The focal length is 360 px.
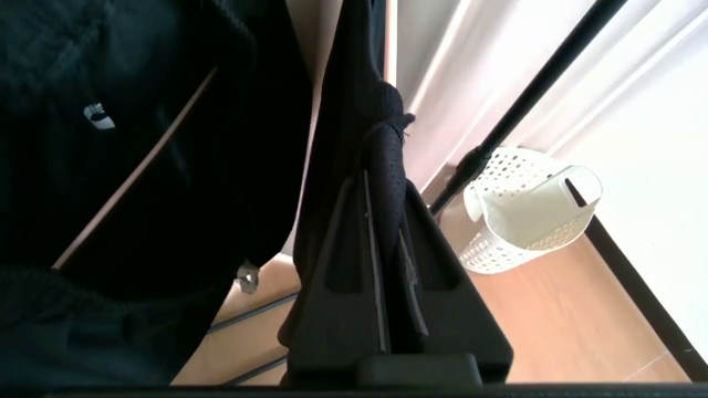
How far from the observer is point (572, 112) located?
108.9 centimetres

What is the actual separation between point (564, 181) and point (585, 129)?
0.722 feet

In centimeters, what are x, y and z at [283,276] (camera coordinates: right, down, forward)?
(-22.3, 26.0, 119.1)

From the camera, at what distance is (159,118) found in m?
0.252

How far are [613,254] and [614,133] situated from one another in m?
0.475

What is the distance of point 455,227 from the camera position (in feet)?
3.971

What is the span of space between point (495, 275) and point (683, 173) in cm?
66.1

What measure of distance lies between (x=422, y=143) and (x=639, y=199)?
36.26 inches

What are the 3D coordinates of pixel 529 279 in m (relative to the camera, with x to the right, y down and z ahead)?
(0.667, 0.305, 1.351)

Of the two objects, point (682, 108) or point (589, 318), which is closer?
point (682, 108)

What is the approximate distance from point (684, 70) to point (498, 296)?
2.932ft

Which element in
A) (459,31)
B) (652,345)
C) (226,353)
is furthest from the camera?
(652,345)

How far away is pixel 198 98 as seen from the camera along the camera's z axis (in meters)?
0.273

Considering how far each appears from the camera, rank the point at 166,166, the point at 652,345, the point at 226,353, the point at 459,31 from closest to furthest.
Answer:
1. the point at 166,166
2. the point at 459,31
3. the point at 226,353
4. the point at 652,345

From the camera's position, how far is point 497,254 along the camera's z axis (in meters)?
1.109

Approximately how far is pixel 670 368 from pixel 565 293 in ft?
1.294

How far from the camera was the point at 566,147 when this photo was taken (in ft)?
4.472

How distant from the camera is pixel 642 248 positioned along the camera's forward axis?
1.297 metres

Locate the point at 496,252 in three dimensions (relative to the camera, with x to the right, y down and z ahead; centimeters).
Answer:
(44.0, 16.6, 109.8)

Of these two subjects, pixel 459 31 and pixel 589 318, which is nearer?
pixel 459 31

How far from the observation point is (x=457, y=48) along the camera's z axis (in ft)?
2.143

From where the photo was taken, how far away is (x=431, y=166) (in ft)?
3.248

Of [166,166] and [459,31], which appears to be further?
[459,31]
